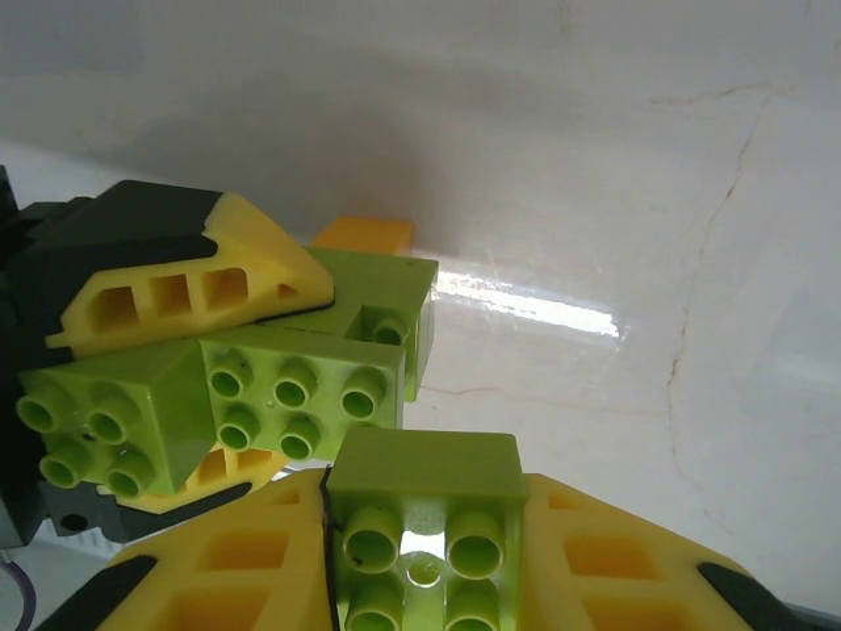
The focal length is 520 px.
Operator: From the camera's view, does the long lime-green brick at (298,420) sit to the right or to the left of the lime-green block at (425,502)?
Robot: left
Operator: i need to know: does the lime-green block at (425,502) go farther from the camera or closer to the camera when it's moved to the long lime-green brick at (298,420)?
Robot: farther
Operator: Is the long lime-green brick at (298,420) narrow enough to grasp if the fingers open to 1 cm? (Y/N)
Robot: N
